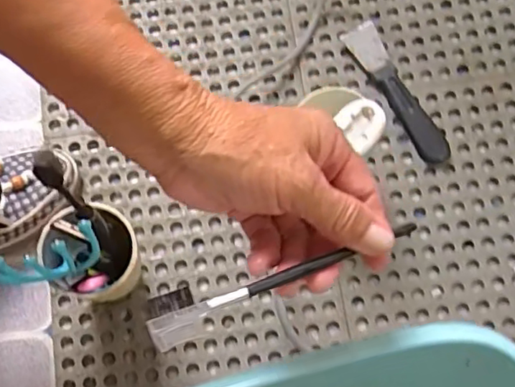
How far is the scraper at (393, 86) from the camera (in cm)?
60.8
